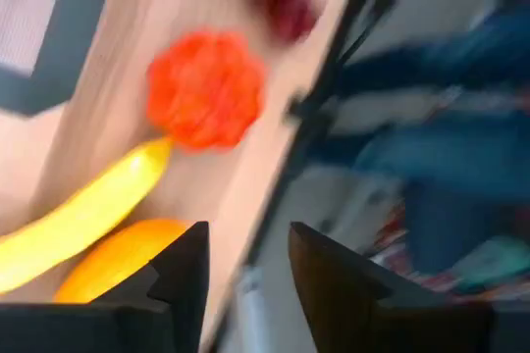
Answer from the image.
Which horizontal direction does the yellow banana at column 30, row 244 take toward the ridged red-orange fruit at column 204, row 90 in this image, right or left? right
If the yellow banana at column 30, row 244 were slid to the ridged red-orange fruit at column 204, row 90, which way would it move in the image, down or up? up
